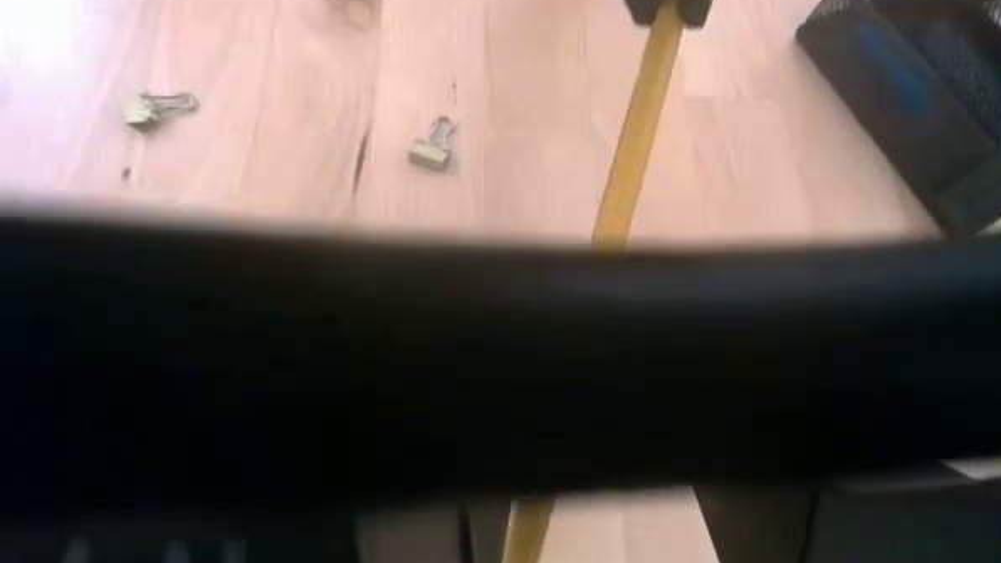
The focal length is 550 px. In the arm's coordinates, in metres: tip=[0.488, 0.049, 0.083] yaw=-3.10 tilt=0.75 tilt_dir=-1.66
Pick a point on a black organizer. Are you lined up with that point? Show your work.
Black organizer: at (938, 49)
Where the gripper would land, going straight down: (534, 421)
Offset right in the image ~ 0.195 m
Offset up in the image ~ 0.175 m
Image right, in the arm's axes = (cos(yaw), sin(yaw)) = (cos(-3.10), sin(-3.10)) = (-0.999, -0.042)
Image up, in the arm's axes = (-sin(yaw), cos(yaw)) = (0.042, -0.999)
Move = offset right * image right + offset up * image up = 0.195 * (-0.999, -0.042) + 0.175 * (0.042, -0.999) = (-0.187, -0.183) m
Goal = tip + move = (0.488, 0.049) + (-0.187, -0.183) = (0.301, -0.134) m
Length of the move = sqrt((-0.187)**2 + (-0.183)**2) = 0.262 m
Lined up (within 0.02 m)? 0.262 >= 0.02, so no
